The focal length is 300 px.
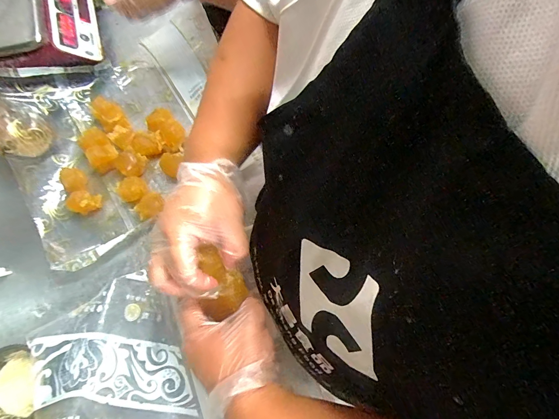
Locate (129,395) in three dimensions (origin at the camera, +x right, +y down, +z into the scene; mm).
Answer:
(-233, 288, 462)

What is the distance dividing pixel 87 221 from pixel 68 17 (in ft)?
1.401

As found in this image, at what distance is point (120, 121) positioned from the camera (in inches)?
22.63

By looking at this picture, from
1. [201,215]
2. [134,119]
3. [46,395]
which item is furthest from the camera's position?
[134,119]

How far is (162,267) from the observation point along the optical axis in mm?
289

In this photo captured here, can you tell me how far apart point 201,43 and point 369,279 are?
2.081 feet

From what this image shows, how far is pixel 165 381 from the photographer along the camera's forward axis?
0.476 m

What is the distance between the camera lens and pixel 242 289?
32.4cm

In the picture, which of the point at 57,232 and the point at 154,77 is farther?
the point at 154,77

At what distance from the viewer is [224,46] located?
0.318 meters

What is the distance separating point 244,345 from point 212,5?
1.861 feet

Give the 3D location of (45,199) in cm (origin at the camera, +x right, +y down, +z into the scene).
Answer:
(-42.4, -1.7, 54.1)

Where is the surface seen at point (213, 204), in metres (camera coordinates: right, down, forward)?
(-0.064, -0.005, 0.288)

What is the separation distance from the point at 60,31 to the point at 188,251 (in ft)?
1.973

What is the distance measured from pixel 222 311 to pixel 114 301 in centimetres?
29.9

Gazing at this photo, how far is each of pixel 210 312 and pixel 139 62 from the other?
588 mm

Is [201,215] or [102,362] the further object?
[102,362]

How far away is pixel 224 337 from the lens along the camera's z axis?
0.286 meters

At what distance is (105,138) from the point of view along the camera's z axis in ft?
1.918

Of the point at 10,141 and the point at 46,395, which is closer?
the point at 46,395

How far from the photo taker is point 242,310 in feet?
1.006

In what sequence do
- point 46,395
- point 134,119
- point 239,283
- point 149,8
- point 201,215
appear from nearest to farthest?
1. point 201,215
2. point 239,283
3. point 46,395
4. point 149,8
5. point 134,119

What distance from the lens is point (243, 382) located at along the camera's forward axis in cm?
26.2
